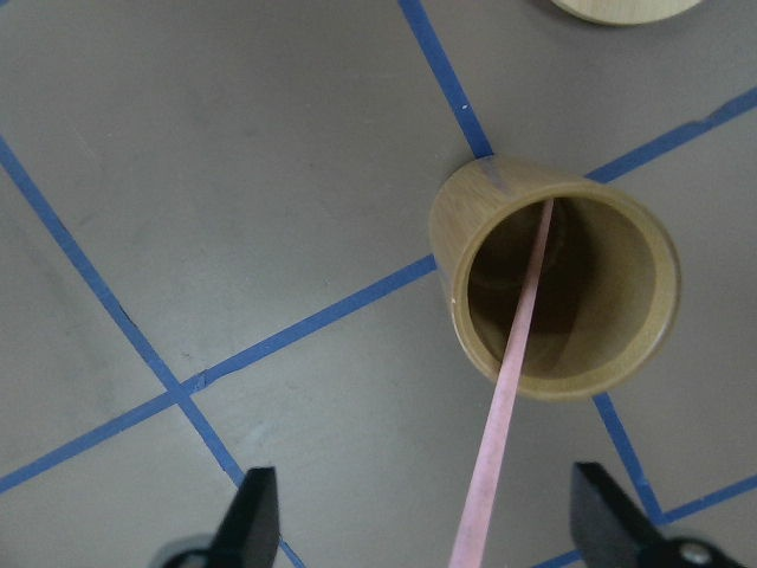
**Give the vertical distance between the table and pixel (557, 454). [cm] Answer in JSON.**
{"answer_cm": 0.0}

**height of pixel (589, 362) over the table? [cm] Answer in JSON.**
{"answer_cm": 11.5}

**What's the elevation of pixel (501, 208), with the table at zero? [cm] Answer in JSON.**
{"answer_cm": 12.6}

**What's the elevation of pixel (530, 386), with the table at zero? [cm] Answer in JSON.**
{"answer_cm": 12.6}

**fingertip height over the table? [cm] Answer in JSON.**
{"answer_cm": 17.9}

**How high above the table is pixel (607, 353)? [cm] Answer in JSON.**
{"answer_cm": 11.6}

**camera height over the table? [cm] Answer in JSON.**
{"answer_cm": 31.4}

